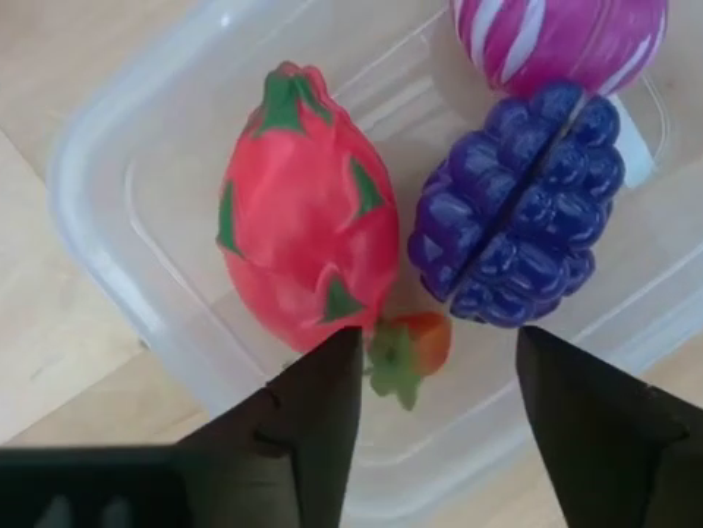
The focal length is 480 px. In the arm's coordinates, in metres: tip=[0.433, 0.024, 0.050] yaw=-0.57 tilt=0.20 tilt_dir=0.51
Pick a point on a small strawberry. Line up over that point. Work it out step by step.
Small strawberry: pixel (412, 349)
Going straight down, the gripper lands at: (418, 301)
Error right in the image ≈ -0.004 m
Error up in the image ≈ -0.013 m
Image right, in the arm's axes = (cos(yaw), sin(yaw)) = (cos(-0.57), sin(-0.57)) = (0.842, -0.540)
Image up, in the arm's axes = (-sin(yaw), cos(yaw)) = (0.540, 0.842)
Move = error right × image right + error up × image up = -0.004 × (0.842, -0.540) + (-0.013) × (0.540, 0.842) = (-0.010, -0.009) m
New position = tip + move = (0.433, 0.024) + (-0.010, -0.009) = (0.423, 0.015) m
Distance to move = √((-0.010)² + (-0.009)²) = 0.013 m
Lined up already (within 0.02 m)? 0.013 < 0.02, so yes
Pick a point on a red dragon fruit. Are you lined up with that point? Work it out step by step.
Red dragon fruit: pixel (306, 220)
Going straight down, the gripper lands at: (418, 301)
Error right in the image ≈ -0.031 m
Error up in the image ≈ 0.030 m
Image right, in the arm's axes = (cos(yaw), sin(yaw)) = (cos(-0.57), sin(-0.57)) = (0.842, -0.540)
Image up, in the arm's axes = (-sin(yaw), cos(yaw)) = (0.540, 0.842)
Move = error right × image right + error up × image up = -0.031 × (0.842, -0.540) + 0.030 × (0.540, 0.842) = (-0.010, 0.042) m
New position = tip + move = (0.433, 0.024) + (-0.010, 0.042) = (0.423, 0.066) m
Distance to move = √((-0.010)² + 0.042²) = 0.043 m
Lined up (within 0.02 m)? 0.043 ≥ 0.02, so no
